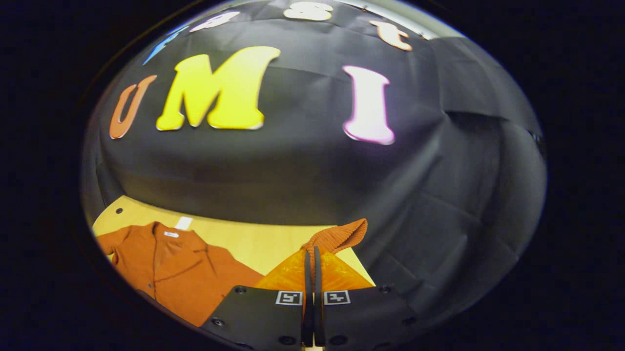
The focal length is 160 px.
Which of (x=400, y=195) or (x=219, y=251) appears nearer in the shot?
(x=219, y=251)

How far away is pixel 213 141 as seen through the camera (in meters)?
0.340

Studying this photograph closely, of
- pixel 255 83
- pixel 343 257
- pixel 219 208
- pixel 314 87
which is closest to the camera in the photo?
pixel 255 83

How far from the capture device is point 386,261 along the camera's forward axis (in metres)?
0.625

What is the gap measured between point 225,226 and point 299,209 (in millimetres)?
273

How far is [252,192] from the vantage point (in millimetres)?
437

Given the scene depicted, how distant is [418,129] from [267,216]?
0.644 meters

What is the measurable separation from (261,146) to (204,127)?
178mm

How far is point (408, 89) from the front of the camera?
400 millimetres

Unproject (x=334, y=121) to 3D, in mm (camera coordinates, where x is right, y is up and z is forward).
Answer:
(56, 179, 392)

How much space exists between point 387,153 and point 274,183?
0.375 metres

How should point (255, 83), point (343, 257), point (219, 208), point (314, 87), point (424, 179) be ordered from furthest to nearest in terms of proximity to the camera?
point (424, 179) > point (219, 208) > point (343, 257) > point (314, 87) > point (255, 83)

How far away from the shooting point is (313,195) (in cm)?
48.4

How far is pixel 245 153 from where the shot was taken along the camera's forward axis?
1.228ft

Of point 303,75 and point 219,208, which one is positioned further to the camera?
point 219,208

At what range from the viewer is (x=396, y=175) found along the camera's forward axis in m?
0.512

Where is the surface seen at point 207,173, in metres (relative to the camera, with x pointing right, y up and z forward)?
(-0.304, 0.020, 0.374)

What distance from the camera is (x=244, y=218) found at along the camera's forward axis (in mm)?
489

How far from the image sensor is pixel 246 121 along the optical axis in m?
0.343

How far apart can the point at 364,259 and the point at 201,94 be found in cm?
102.3

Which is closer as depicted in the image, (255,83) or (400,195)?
(255,83)

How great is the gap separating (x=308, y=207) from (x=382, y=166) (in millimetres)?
294

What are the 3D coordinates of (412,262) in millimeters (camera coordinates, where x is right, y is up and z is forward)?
(442, -418, 494)
